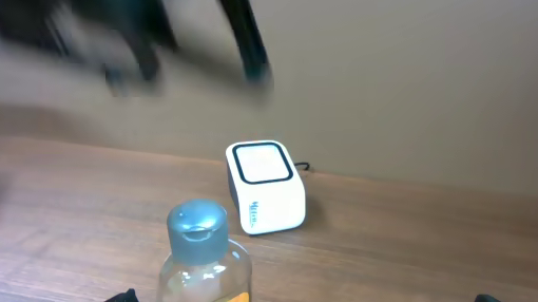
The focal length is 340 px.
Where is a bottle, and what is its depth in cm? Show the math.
Position in the image: (204, 300)
Endpoints: (157, 290), (249, 286)
Size in the image = √((249 - 157)² + (290 - 286)²) = 92 px
Real size ≈ 5.2 cm
Distance = focal length × real size / size in the image = 340 × 5.2 / 92 = 19.2 cm
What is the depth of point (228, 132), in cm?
64.3
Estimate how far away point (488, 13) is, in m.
0.481
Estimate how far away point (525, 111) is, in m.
0.530
